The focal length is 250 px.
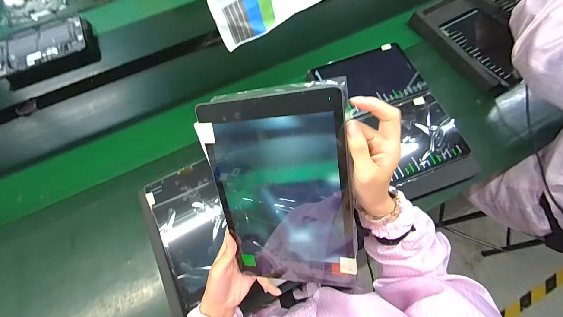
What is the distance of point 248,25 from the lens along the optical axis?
37.1cm

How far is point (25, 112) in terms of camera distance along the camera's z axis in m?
0.630

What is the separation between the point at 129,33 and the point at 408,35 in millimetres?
844

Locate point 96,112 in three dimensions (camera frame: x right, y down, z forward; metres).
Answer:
(-0.480, -0.121, 0.641)

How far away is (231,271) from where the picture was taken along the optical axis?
338mm

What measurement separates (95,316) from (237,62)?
748mm

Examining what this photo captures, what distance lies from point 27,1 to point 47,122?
0.508 meters

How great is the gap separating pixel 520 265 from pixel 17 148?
5.536 ft

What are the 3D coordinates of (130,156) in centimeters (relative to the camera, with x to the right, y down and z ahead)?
(-33.6, -0.5, 54.8)

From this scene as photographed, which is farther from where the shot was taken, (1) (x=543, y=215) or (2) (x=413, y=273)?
(1) (x=543, y=215)

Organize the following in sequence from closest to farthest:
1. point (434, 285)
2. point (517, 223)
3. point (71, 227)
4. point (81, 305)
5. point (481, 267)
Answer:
point (434, 285) < point (81, 305) < point (71, 227) < point (517, 223) < point (481, 267)

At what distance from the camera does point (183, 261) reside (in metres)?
0.460

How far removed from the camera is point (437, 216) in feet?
3.491

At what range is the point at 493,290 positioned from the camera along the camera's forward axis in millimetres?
1009

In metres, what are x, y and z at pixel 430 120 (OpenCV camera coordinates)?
(0.340, -0.086, 0.563)

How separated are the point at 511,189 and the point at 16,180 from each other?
1.178 m

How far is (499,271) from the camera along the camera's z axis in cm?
98.9

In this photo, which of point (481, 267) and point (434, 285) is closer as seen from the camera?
point (434, 285)

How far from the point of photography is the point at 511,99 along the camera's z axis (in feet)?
2.012

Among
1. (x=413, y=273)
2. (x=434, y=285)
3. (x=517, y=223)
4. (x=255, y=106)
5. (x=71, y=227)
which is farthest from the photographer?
(x=517, y=223)

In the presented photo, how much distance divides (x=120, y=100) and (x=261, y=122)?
57.1 cm

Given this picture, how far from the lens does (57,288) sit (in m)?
0.451

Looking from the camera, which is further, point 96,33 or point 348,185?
point 96,33
